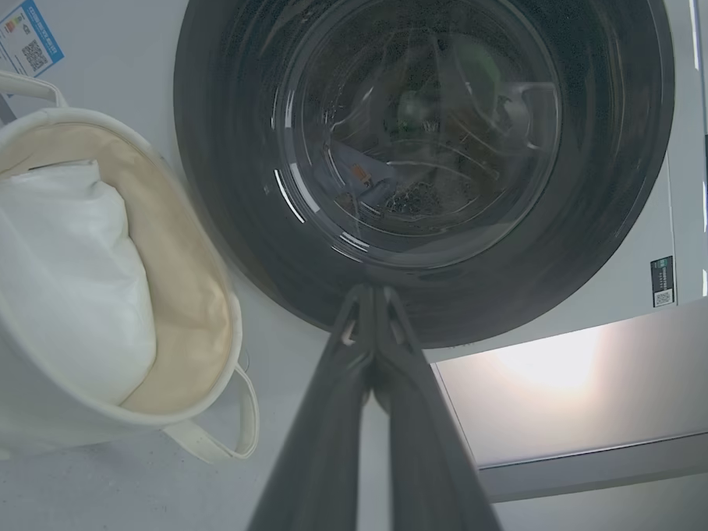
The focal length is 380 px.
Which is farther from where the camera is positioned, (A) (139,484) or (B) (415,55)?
(A) (139,484)

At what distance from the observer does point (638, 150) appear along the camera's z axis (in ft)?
1.087

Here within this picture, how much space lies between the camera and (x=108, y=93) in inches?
17.32

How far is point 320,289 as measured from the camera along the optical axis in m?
0.471

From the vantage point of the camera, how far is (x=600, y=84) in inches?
12.93

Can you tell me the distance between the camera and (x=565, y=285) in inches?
15.48

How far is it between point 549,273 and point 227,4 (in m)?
0.413

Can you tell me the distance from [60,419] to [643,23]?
1.960 feet

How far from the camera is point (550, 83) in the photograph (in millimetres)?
357

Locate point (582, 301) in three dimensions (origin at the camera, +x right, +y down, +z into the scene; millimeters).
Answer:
(277, 44, 450)

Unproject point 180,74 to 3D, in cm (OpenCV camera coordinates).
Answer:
(-16.7, -18.5, 37.1)

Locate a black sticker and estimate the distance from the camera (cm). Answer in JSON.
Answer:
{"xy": [661, 281], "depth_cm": 42.0}

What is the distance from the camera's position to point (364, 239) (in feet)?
1.565

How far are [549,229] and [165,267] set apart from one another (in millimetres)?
466

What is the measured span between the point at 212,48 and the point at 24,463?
0.490 meters

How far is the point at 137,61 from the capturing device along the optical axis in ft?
1.355
